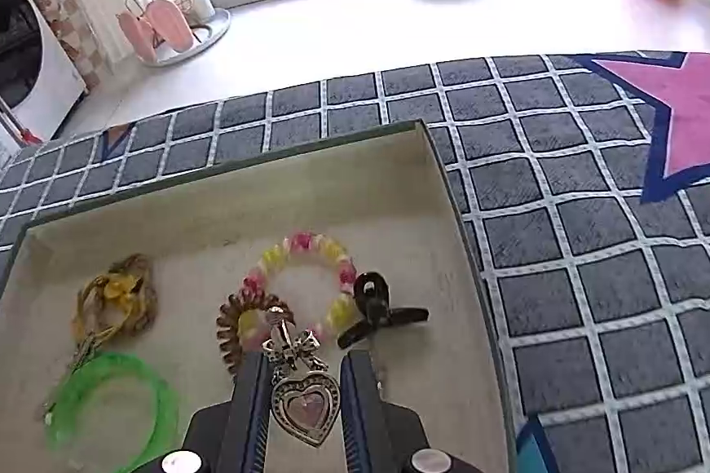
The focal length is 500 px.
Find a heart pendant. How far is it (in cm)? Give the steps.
Position in the image: (303, 400)
Endpoints: (287, 432), (325, 372)
Span in pixels = √((325 − 287)² + (432 − 372)²) = 71 px
Real span ≈ 1.9 cm
Distance = focal length × real span / span in pixels = 500 × 1.9 / 71 = 13.4 cm
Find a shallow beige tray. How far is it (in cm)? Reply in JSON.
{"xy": [376, 191], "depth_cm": 28.6}
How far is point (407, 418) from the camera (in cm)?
9.4
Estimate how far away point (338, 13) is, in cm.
160.7
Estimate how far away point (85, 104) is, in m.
1.749
